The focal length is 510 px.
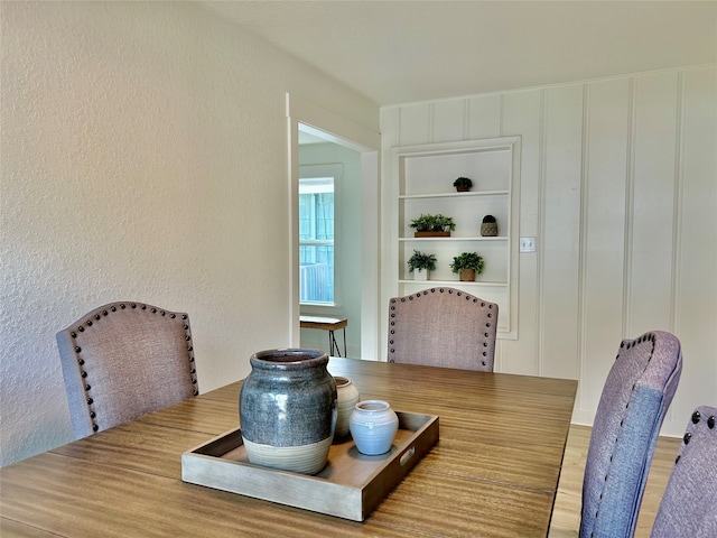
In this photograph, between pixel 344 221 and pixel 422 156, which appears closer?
pixel 422 156

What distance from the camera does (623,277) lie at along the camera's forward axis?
3.28 meters

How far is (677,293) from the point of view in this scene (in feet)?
10.3

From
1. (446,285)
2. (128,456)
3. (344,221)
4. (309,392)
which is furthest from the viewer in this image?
(344,221)

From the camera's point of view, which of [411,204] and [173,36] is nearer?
[173,36]

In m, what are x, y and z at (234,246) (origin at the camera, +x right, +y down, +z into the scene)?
(-0.61, -0.11, 2.50)

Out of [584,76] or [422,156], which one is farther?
[422,156]

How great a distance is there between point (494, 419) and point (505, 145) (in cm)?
273

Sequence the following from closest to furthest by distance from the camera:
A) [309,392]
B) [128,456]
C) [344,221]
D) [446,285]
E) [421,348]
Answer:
[309,392]
[128,456]
[421,348]
[446,285]
[344,221]

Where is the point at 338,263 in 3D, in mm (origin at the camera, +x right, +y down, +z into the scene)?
(-192, -49, 4945)

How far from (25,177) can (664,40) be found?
3016mm

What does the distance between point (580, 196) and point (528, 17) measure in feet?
4.59

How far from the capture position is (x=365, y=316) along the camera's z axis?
13.3 feet

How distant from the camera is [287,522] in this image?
761mm

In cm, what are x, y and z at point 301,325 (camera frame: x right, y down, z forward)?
(-48, 48, 430)

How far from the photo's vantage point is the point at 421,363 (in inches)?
81.4

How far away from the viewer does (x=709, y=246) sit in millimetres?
3070

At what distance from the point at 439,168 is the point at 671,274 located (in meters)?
1.75

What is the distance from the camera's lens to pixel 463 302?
205 cm

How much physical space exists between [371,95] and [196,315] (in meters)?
2.18

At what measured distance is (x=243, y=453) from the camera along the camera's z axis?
997 mm

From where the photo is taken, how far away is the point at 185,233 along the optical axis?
221 cm

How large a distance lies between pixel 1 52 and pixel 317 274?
3729 millimetres
